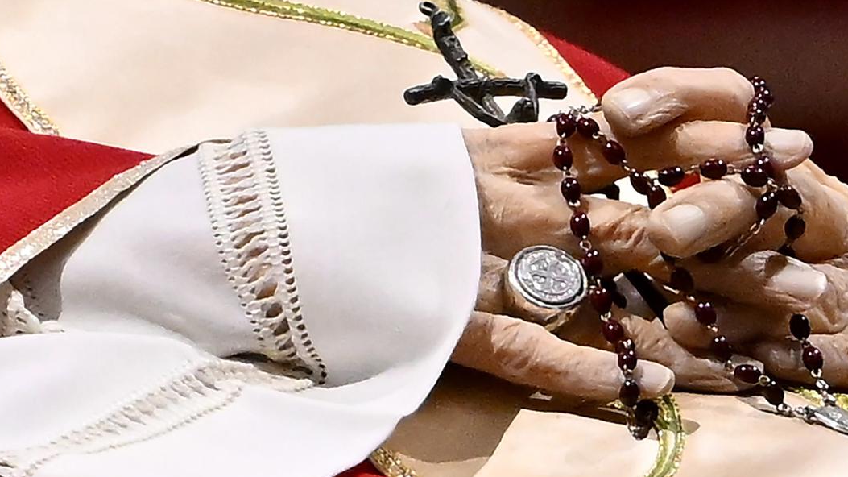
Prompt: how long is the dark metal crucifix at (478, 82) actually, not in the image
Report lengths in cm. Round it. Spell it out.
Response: Five centimetres.

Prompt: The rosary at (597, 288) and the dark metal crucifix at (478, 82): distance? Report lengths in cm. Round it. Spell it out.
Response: Eleven centimetres.

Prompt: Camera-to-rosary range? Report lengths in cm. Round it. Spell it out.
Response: Sixty-two centimetres.

